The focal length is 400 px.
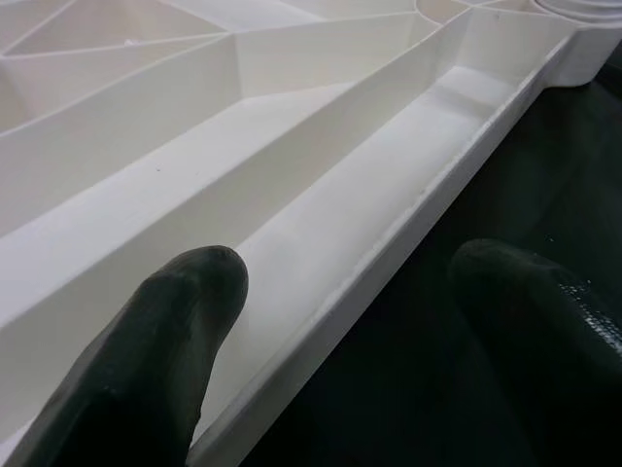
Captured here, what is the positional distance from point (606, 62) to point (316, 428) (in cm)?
30.0

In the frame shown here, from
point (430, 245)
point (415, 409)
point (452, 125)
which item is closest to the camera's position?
point (415, 409)

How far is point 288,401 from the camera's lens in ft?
0.359

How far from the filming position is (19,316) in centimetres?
8.8

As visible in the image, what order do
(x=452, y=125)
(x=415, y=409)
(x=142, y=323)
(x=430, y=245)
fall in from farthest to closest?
1. (x=452, y=125)
2. (x=430, y=245)
3. (x=415, y=409)
4. (x=142, y=323)

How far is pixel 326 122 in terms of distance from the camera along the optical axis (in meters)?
0.161

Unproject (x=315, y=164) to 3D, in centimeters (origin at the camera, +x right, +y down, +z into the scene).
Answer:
(0.1, -2.9, 17.0)

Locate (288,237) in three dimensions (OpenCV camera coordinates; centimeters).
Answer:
(-0.9, 0.2, 15.5)

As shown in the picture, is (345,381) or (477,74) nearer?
(345,381)

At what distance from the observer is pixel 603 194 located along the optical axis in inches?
7.50

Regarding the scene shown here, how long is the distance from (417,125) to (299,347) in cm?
15.9

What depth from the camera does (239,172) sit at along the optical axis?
0.132m

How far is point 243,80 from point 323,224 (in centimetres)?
9.7

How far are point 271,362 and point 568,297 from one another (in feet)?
0.195

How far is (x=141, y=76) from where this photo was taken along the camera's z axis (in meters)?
0.154

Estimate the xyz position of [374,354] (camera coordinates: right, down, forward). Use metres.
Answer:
(0.020, 0.039, 0.125)

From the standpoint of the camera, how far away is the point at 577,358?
6.1cm

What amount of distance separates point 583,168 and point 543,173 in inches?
0.94

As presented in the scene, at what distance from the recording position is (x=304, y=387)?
0.117 metres

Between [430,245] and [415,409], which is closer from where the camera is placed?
[415,409]

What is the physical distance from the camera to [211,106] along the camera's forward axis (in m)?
0.196

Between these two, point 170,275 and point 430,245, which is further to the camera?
point 430,245

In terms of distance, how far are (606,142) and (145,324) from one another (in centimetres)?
25.5
